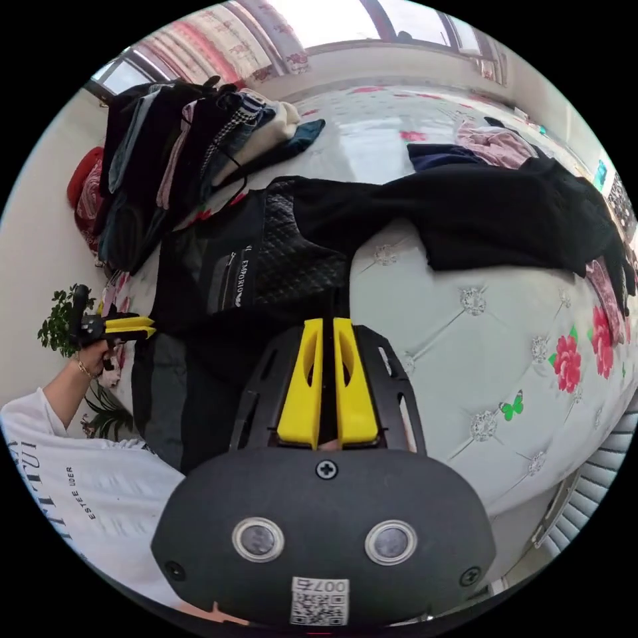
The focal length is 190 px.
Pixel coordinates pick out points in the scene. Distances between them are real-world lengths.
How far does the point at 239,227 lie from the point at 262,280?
183 millimetres

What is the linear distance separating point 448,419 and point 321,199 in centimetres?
39.3

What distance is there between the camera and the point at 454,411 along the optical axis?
179 millimetres

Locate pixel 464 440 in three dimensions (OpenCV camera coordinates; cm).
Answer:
(18.1, 14.2, 16.3)

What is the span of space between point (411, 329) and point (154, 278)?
847 mm

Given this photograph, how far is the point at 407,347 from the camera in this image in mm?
219

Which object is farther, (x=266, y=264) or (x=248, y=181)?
(x=248, y=181)

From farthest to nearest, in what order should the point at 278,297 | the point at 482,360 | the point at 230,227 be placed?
1. the point at 230,227
2. the point at 278,297
3. the point at 482,360

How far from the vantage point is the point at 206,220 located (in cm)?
44.3

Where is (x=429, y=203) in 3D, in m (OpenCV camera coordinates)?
(0.164, -0.183, 0.214)

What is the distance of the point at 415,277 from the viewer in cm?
23.6

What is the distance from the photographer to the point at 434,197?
0.207 metres

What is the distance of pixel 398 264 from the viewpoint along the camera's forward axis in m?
0.248

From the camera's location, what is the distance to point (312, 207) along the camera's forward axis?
0.972 ft

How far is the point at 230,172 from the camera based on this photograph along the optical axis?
478 millimetres

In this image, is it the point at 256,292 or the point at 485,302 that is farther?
the point at 256,292

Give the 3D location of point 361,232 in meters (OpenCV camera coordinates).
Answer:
(0.067, -0.148, 0.269)

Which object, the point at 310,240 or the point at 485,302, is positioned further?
the point at 310,240

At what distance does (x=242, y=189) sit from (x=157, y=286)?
0.390 meters

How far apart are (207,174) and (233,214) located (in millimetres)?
294

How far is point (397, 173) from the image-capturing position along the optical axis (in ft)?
0.978

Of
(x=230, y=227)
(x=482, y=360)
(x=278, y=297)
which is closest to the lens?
(x=482, y=360)

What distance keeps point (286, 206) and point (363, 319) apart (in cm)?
27.1
